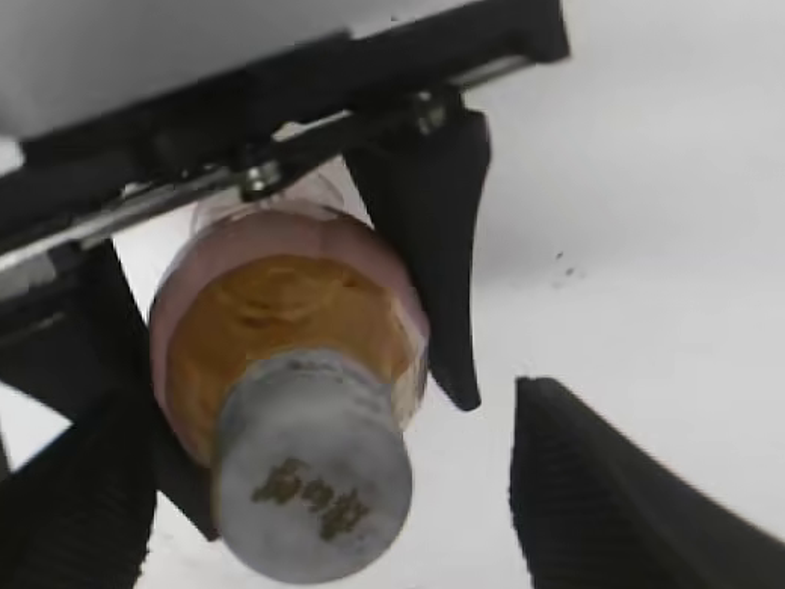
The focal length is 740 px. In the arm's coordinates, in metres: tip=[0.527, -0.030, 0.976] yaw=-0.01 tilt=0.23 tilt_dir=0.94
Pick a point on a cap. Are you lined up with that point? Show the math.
Cap: pixel (313, 470)
Where the gripper would land: (338, 438)
Error right in the image: about -0.007 m
Error up in the image: about 0.011 m, ignoring height (the point only appears below the landing spot because of the viewpoint)
Image right, in the arm's axes = (cos(yaw), sin(yaw)) = (cos(-0.01), sin(-0.01)) = (1.000, -0.010)
Image up, in the arm's axes = (-sin(yaw), cos(yaw)) = (0.010, 1.000)
Move = error right * image right + error up * image up = -0.007 * (1.000, -0.010) + 0.011 * (0.010, 1.000) = (-0.007, 0.011) m
Goal = tip + move = (0.527, -0.030) + (-0.007, 0.011) = (0.520, -0.019) m
Length of the move = sqrt((-0.007)^2 + 0.011^2) = 0.013 m
Lined up (within 0.02 m)? 0.013 < 0.02, so yes
